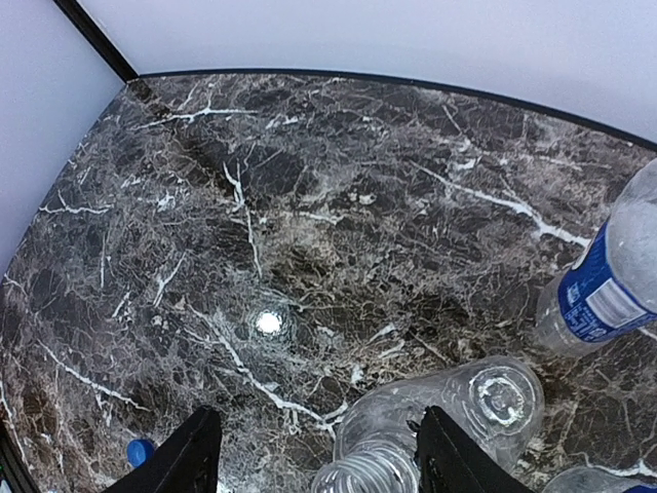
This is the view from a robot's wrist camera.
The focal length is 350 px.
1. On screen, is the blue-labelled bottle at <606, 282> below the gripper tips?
No.
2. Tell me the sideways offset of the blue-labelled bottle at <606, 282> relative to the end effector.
The arm's lateral step to align the jaws with the blue-labelled bottle at <606, 282> is 13.3 cm to the right.
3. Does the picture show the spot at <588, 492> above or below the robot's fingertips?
The spot at <588, 492> appears below the robot's fingertips in the picture.
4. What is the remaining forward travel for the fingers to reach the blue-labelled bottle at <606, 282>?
The gripper's remaining advance to be level with the blue-labelled bottle at <606, 282> is 4.5 cm.
